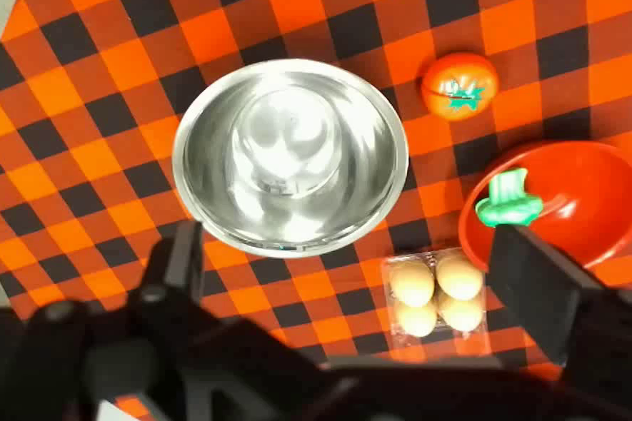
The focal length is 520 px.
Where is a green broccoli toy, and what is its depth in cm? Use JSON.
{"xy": [509, 200], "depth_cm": 52.5}
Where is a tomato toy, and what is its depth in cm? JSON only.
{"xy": [459, 85], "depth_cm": 44.8}
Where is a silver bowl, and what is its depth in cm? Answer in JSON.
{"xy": [288, 138], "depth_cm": 51.3}
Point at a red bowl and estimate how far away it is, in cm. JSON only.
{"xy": [602, 195], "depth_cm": 51.1}
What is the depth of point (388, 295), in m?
0.61
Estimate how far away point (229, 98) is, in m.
0.45
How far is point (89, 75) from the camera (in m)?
0.51
